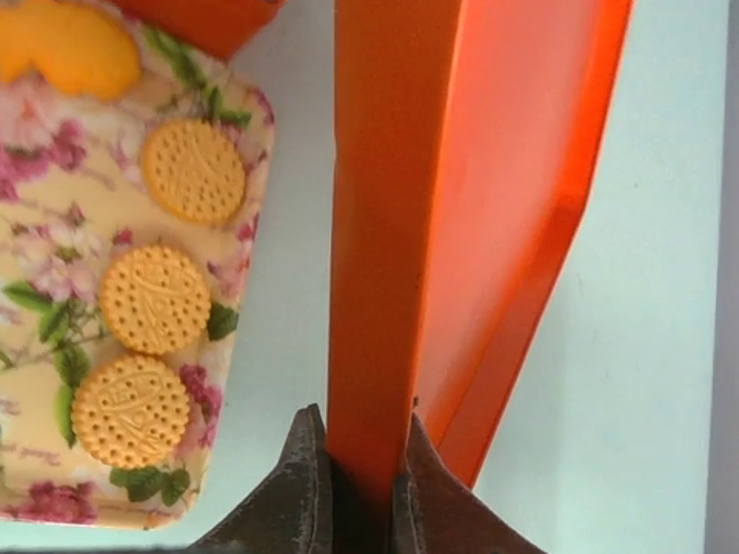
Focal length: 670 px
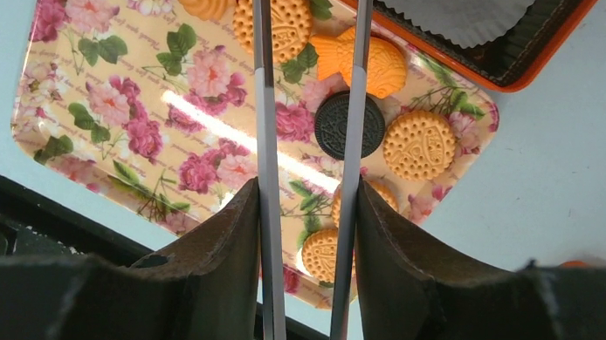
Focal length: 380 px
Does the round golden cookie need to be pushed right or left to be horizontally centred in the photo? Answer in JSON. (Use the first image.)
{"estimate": "right"}

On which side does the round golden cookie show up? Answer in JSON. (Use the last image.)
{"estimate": "right"}

